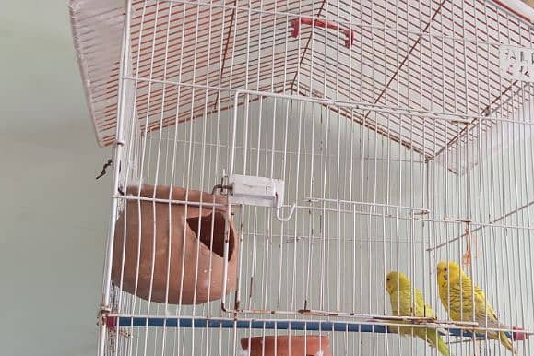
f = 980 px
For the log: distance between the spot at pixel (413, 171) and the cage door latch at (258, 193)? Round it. They're about 0.5 m apart.
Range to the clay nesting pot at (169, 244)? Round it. 1.1 m.
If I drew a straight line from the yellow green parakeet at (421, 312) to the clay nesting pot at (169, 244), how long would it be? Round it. About 0.4 m apart.
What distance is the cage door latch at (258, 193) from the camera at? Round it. It's 1.1 m away.
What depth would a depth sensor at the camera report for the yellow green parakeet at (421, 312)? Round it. Its depth is about 1.3 m.
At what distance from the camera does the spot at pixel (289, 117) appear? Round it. Its depth is about 1.5 m.
